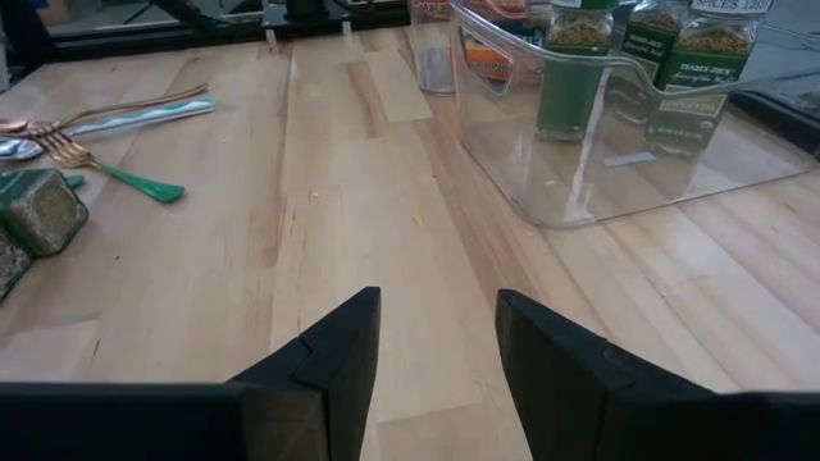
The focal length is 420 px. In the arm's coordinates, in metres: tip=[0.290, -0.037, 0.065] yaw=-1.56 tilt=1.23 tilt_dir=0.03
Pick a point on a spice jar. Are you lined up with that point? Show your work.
Spice jar: at (713, 46)
Spot straight below the gripper: (444, 438)
Offset right in the picture ≈ 0.173 m
Offset up in the picture ≈ 0.189 m
Picture right, in the arm's axes = (cos(yaw), sin(yaw)) = (cos(-1.56), sin(-1.56)) = (0.011, -1.000)
Picture up, in the arm's axes = (-sin(yaw), cos(yaw)) = (1.000, 0.011)
Move = offset right · picture right + offset up · picture up = 0.173 · (0.011, -1.000) + 0.189 · (1.000, 0.011) = (0.191, -0.171) m
Goal = tip + move = (0.290, -0.037) + (0.191, -0.171) = (0.481, -0.208) m
Length of the move = √(0.191² + (-0.171)²) = 0.256 m
Lined up (within 0.02 m)? 0.256 ≥ 0.02, so no
